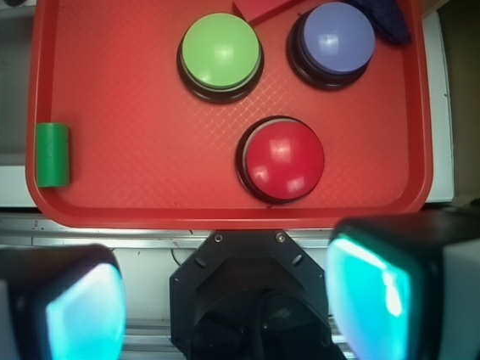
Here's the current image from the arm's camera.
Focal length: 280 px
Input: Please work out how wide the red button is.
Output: 8.0 centimeters or so.
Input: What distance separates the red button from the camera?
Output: Maybe 24.7 centimeters.
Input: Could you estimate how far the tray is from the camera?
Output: Close to 28.6 centimeters.
